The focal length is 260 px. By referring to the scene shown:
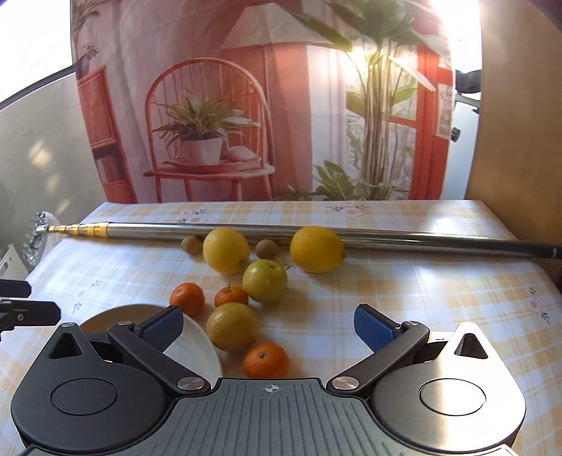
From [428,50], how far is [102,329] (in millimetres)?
839

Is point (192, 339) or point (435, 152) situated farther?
point (435, 152)

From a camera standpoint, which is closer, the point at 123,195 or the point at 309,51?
the point at 309,51

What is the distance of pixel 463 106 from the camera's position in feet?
1.997

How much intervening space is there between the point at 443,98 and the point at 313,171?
43.3cm

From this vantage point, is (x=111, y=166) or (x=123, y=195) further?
(x=123, y=195)

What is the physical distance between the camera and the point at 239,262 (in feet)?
0.997

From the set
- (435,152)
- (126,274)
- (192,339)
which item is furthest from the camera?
(435,152)

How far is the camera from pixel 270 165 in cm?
74.8

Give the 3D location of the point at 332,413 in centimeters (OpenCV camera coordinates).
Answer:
(1.4, 3.6, 4.8)

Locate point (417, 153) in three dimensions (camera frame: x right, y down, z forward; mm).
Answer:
(395, -246, 593)

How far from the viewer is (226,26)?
508mm

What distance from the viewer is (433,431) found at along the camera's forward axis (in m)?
0.036

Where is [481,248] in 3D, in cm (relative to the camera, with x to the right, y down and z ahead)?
(30.6, 0.4, 29.0)

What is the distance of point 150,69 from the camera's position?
61.5 centimetres

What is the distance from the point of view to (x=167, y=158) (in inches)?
31.64

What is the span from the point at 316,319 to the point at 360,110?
1.835ft

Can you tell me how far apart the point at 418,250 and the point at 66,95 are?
4.709ft

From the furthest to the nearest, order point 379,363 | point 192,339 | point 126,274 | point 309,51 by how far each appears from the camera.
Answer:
point 309,51 > point 126,274 > point 192,339 > point 379,363

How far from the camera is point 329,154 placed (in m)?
0.681

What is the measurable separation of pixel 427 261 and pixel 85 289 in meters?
0.487

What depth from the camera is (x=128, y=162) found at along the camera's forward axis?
0.835 metres

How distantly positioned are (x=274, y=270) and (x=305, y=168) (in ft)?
1.737
